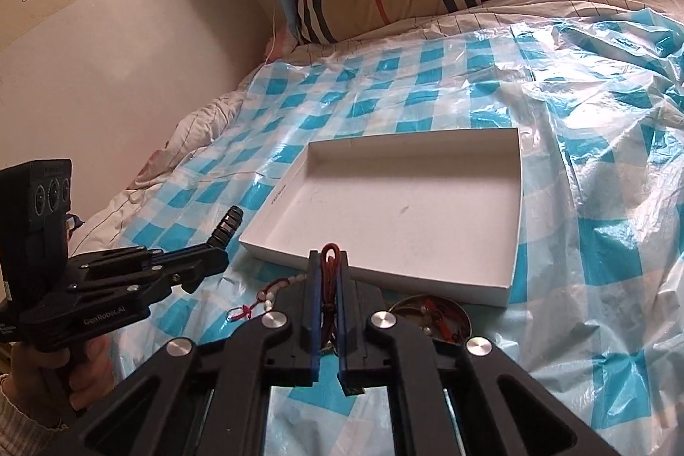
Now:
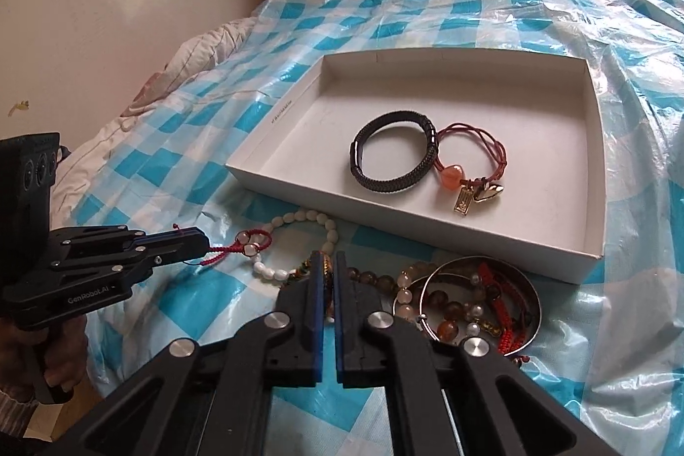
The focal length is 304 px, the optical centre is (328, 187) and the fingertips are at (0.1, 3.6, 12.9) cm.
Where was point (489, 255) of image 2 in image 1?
[432, 293]
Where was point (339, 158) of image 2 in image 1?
[326, 230]
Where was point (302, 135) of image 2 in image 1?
[296, 213]
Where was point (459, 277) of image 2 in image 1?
[412, 309]
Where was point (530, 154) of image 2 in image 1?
[469, 213]
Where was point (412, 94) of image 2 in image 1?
[382, 171]
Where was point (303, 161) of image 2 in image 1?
[298, 234]
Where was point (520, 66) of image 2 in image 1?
[467, 141]
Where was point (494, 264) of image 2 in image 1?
[437, 298]
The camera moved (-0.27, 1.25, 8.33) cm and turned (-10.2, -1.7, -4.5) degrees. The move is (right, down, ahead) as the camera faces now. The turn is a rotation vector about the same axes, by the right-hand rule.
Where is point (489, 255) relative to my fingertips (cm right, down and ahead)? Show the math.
Match in image 1: (432, 293)
Lens distortion: too large to triangulate
Estimated depth ≈ 14.5 cm
Right of the camera ≈ 8.8 cm
Down from the camera ≈ 3.7 cm
Offset = (right, down, depth) − fingertips = (8.8, 3.7, 14.5) − (0.1, 3.6, 12.9) = (8.7, 0.1, 1.6) cm
Between the fingers? no
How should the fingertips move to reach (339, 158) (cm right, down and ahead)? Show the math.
Match in image 1: (326, 230)
Lens distortion: small
Corrected for the turn = (326, 230) rotated by (10.2, 1.7, 4.5) degrees = (334, 176)
Shift in y = 176 − 158 = 18 px
Pixels from centre = 176 − 187 = -11 px
Depth = (focal length × move down − pixels from centre × move ahead) / shift = (304 × 1.25 − (-11) × 8.33) / 18 = (380 − (-91.63)) / 18 = 471.63 / 18 = 26.2 cm
Right of the camera = (x − centre x) × depth / focal length = (339 − 328) × 26.2 / 304 = 0.9 cm
Down from the camera = (y − centre y) × depth / focal length = (158 − 187) × 26.2 / 304 = -2.5 cm
Offset = (right, down, depth) − fingertips = (0.9, -2.5, 26.2) − (0.1, 3.6, 12.9) = (0.8, -6.1, 13.3) cm
Between the fingers? no
